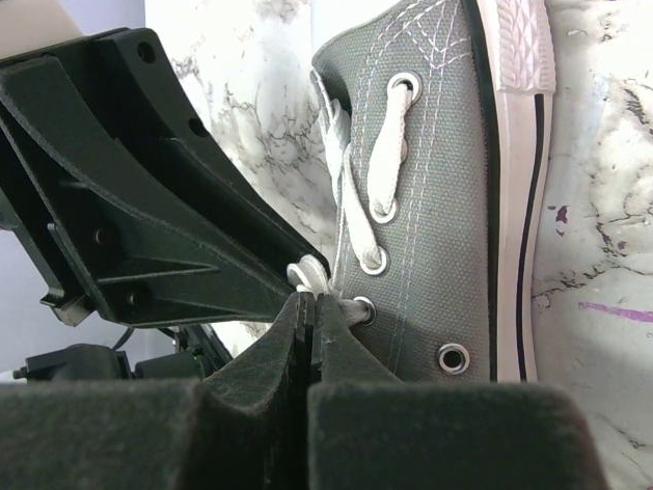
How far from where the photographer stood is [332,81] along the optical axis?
0.143 metres

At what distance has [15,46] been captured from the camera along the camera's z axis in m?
0.148

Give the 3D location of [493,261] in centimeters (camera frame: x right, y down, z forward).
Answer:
(4.6, 0.4, 12.2)

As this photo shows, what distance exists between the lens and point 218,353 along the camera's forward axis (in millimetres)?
423

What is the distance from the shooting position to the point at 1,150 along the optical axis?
0.147m

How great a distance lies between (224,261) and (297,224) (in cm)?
11.6

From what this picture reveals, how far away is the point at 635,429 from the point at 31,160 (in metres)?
0.193

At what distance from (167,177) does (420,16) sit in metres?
0.108

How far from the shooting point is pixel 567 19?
124mm

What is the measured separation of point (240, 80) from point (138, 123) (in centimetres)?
15.7

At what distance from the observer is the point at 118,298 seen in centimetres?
17.1

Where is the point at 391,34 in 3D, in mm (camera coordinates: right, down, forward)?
(17, -56, 119)

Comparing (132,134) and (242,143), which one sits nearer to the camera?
(132,134)

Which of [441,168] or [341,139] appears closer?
[441,168]

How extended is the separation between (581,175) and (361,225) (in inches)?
2.51

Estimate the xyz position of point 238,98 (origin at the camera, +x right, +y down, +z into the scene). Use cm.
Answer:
(-6.1, -10.2, 31.5)

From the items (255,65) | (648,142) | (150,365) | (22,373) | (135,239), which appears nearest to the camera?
(648,142)

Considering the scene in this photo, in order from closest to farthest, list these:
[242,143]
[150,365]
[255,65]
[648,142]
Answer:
[648,142] → [255,65] → [242,143] → [150,365]

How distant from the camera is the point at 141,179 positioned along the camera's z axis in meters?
0.145

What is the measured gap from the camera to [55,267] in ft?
0.548

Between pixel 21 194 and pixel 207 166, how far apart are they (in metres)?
0.062

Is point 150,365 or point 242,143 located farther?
point 150,365

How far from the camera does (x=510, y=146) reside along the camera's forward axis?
0.388ft
